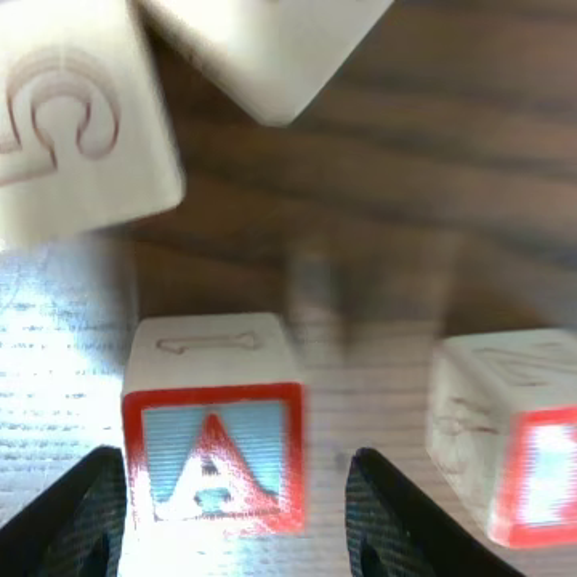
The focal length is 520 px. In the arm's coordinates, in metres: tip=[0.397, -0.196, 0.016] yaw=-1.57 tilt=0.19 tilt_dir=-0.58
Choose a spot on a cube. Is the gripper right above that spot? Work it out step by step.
Cube: at (212, 409)
Spot straight below the gripper: (226, 473)
Error right in the image ≈ -0.003 m
Error up in the image ≈ 0.018 m
Image right, in the arm's axes = (cos(yaw), sin(yaw)) = (cos(-1.57), sin(-1.57)) = (0.001, -1.000)
Image up, in the arm's axes = (-sin(yaw), cos(yaw)) = (1.000, 0.001)
Move = error right × image right + error up × image up = -0.003 × (0.001, -1.000) + 0.018 × (1.000, 0.001) = (0.018, 0.003) m
New position = tip + move = (0.397, -0.196) + (0.018, 0.003) = (0.415, -0.193) m
Distance to move = √(0.018² + 0.003²) = 0.018 m
Lined up (within 0.02 m)? 0.018 < 0.02, so yes
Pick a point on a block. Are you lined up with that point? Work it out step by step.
Block: at (26, 69)
Spot straight below the gripper: (226, 473)
Error right in the image ≈ -0.026 m
Error up in the image ≈ 0.067 m
Image right, in the arm's axes = (cos(yaw), sin(yaw)) = (cos(-1.57), sin(-1.57)) = (0.001, -1.000)
Image up, in the arm's axes = (-sin(yaw), cos(yaw)) = (1.000, 0.001)
Move = error right × image right + error up × image up = -0.026 × (0.001, -1.000) + 0.067 × (1.000, 0.001) = (0.067, 0.026) m
New position = tip + move = (0.397, -0.196) + (0.067, 0.026) = (0.464, -0.170) m
Distance to move = √(0.067² + 0.026²) = 0.072 m
Lined up (within 0.02 m)? 0.072 ≥ 0.02, so no
